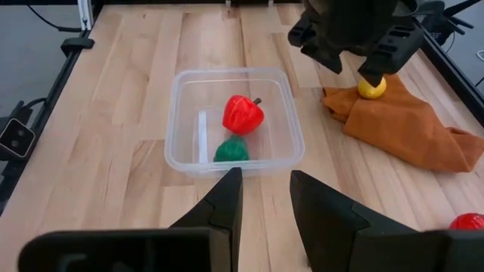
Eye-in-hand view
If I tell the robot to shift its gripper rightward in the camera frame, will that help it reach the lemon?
yes
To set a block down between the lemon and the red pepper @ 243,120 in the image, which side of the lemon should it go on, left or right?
left
